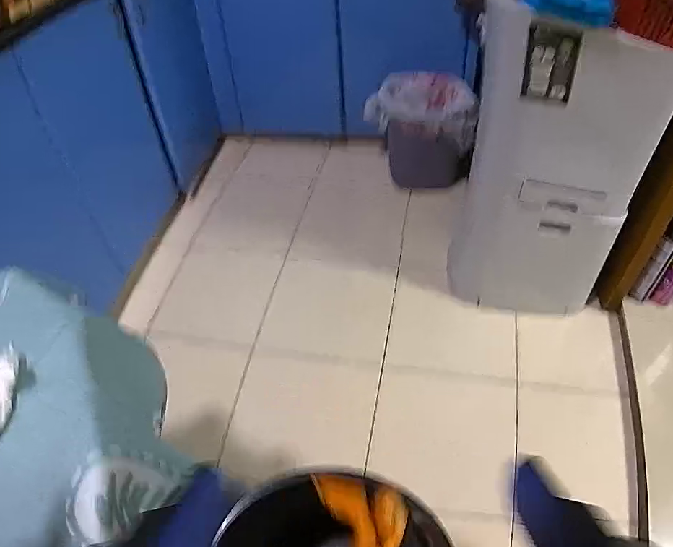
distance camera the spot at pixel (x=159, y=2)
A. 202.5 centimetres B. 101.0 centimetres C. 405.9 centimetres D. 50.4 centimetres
B. 101.0 centimetres
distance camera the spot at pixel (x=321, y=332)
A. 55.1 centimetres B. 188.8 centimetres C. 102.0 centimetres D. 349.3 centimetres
C. 102.0 centimetres
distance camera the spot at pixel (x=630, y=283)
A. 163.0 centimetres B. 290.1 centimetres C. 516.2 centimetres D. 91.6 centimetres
D. 91.6 centimetres
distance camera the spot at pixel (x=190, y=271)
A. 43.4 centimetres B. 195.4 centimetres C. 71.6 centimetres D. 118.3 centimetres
D. 118.3 centimetres
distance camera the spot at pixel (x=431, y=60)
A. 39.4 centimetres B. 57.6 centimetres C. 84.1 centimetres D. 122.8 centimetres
D. 122.8 centimetres
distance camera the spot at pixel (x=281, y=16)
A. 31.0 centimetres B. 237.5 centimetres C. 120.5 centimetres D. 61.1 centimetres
C. 120.5 centimetres
